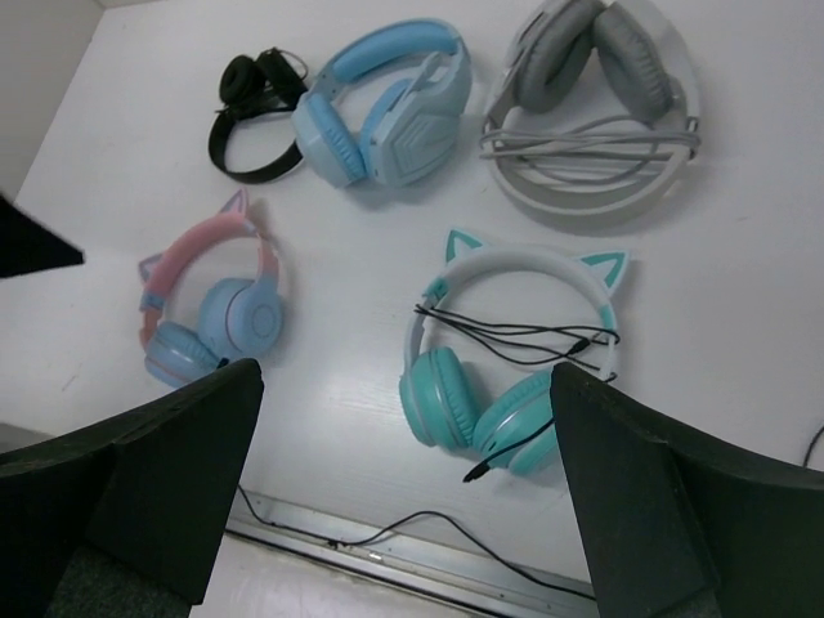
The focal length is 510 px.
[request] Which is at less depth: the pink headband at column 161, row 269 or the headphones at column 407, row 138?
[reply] headphones
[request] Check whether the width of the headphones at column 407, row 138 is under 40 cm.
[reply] Yes.
